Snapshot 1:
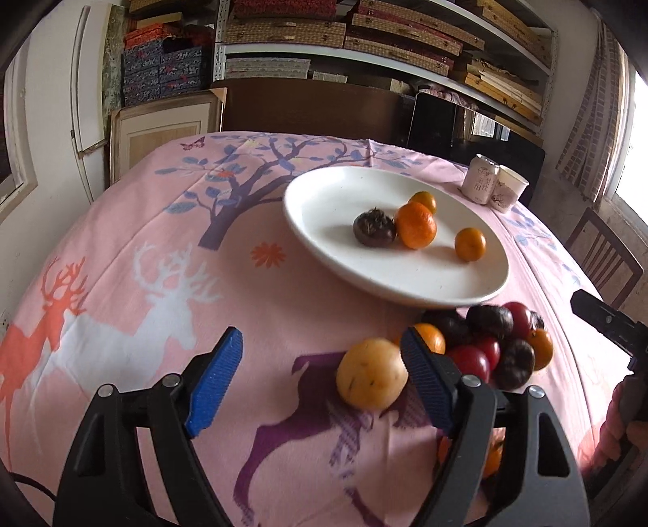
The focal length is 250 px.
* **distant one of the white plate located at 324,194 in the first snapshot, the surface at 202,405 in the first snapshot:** the white plate located at 324,194 in the first snapshot
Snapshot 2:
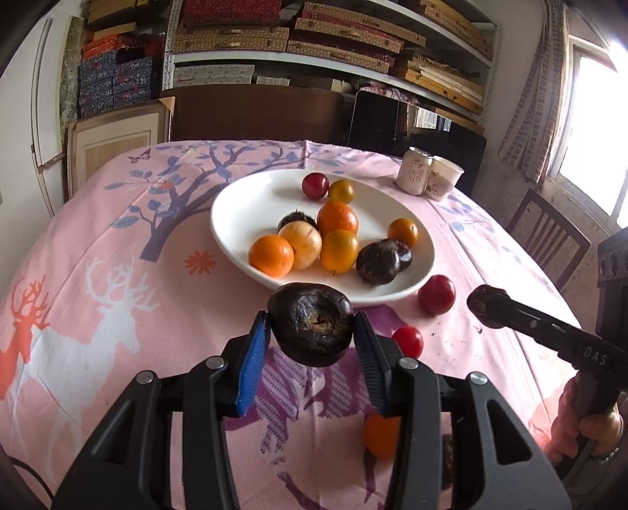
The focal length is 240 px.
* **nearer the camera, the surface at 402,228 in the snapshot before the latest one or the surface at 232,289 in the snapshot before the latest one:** the surface at 232,289 in the snapshot before the latest one
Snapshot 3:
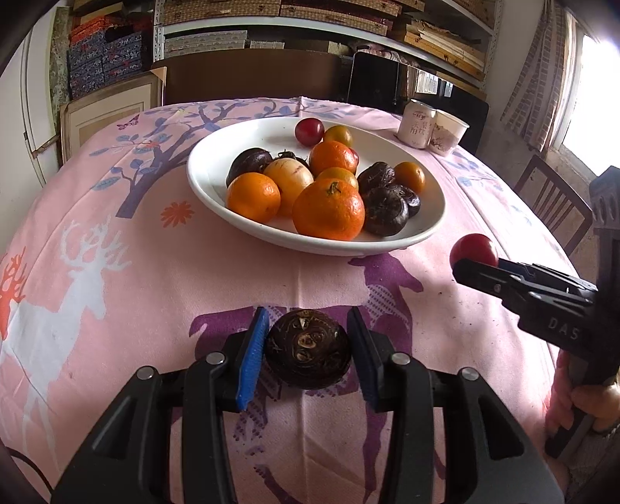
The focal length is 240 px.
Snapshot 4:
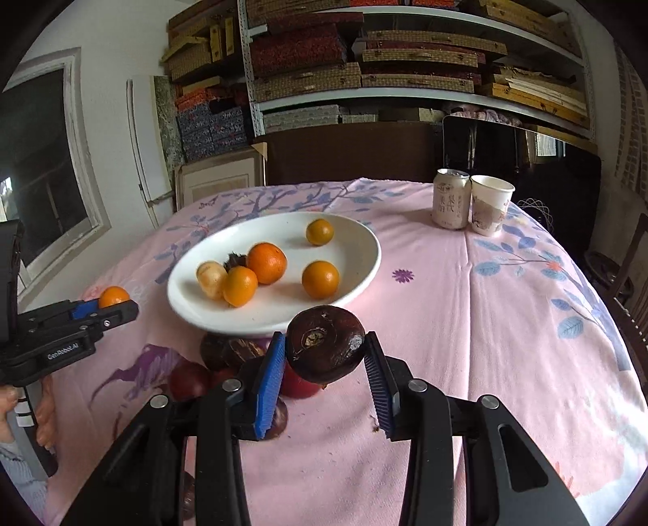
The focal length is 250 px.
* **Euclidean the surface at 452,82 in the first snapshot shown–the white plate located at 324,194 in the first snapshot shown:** 120.4 cm
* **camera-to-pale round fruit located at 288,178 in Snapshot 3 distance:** 15.9 cm
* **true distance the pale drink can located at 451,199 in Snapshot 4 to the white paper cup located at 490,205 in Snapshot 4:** 6.2 cm
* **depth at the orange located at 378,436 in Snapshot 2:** 10.8 cm
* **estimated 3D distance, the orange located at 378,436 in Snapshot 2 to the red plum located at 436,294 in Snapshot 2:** 14.4 cm
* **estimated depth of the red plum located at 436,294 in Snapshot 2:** 20.6 cm
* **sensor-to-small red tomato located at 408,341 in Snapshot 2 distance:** 16.5 cm
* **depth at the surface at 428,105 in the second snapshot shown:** 109.3 cm
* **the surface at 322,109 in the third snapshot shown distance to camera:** 45.1 cm
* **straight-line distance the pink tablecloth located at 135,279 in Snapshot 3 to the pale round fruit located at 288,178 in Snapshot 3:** 13.1 cm
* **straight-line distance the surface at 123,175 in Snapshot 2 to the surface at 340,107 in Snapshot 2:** 101.8 cm
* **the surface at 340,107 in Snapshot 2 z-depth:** 100.9 cm
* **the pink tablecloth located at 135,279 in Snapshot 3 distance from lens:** 13.7 cm
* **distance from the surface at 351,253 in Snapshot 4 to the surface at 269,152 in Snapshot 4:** 107.6 cm
